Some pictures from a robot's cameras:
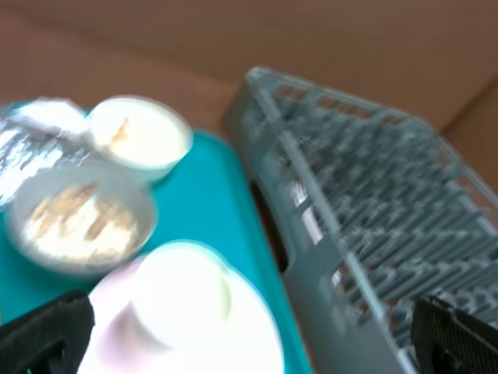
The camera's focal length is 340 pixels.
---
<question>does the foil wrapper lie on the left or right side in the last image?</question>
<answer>left</answer>
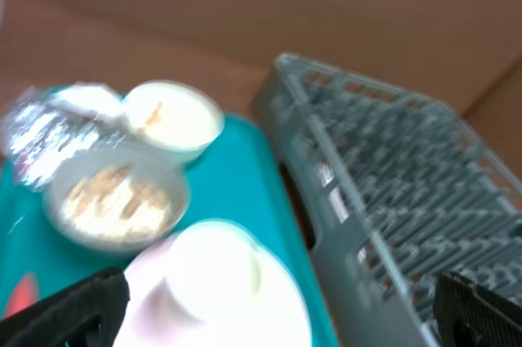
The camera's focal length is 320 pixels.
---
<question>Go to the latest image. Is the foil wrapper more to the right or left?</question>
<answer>left</answer>
